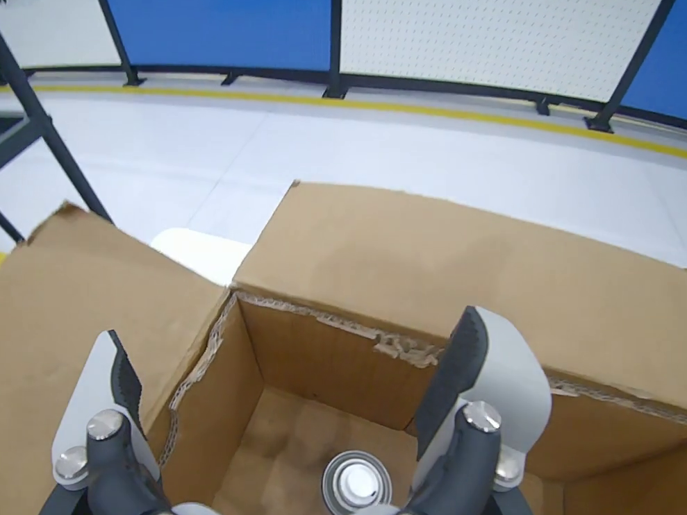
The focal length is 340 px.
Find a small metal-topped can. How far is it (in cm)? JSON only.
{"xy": [356, 480], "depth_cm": 20.7}
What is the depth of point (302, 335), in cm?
25.2
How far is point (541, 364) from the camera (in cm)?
19.3
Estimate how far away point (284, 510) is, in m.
0.29
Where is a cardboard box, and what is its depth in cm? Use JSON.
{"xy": [312, 361], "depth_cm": 27.6}
